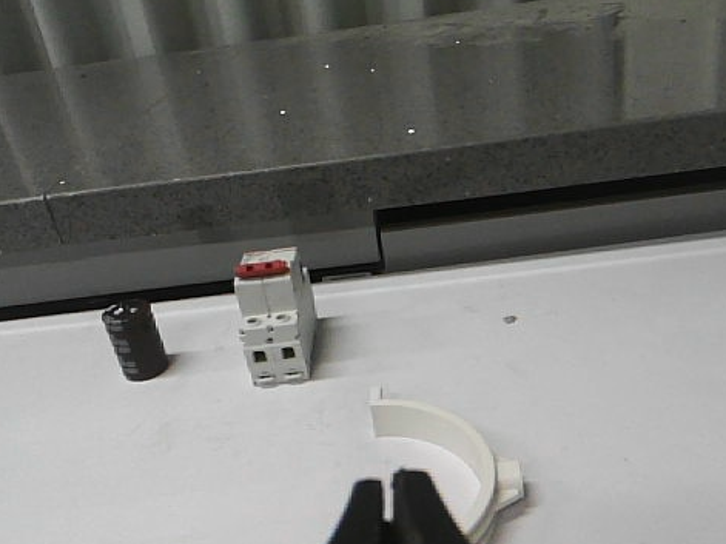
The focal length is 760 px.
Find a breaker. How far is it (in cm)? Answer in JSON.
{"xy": [275, 318], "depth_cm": 45.7}
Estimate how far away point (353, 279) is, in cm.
58.5
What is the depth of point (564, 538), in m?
0.333
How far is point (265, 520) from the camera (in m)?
0.369
